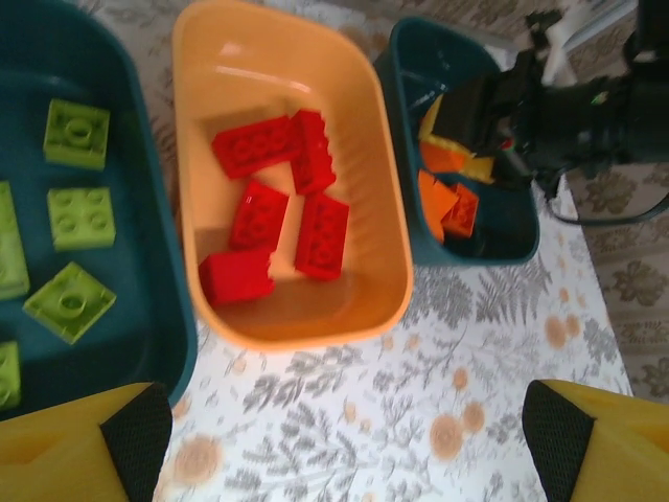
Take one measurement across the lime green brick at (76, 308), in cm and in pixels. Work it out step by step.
True size ≈ 3.3 cm
Opposite edges: (49, 282), (92, 324)
Size in pixels = sqrt((92 - 49)^2 + (324 - 282)^2) = 60 px
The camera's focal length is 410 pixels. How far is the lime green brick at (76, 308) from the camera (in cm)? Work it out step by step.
Depth = focal length * true size / size in pixels = 410 * 3.3 / 60 = 22.6 cm
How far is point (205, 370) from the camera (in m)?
0.278
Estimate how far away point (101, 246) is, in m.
0.258
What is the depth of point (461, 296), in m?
0.422
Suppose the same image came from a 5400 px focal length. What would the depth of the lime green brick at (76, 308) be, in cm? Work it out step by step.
Depth = focal length * true size / size in pixels = 5400 * 3.3 / 60 = 297.0 cm
